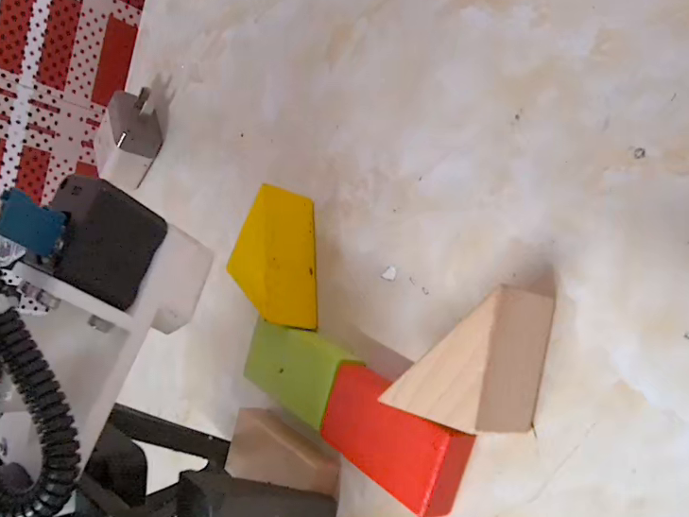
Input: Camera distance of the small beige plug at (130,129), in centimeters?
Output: The depth is 41.4 centimeters.
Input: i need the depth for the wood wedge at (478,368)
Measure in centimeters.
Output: Estimated at 17.8 centimeters.
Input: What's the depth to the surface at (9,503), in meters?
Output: It's roughly 0.172 meters from the lens.
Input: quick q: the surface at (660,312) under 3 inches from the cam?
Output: Nope
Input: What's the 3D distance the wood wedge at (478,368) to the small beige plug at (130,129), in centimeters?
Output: It comes to 31.0 centimeters.
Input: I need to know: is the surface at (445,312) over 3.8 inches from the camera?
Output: Yep
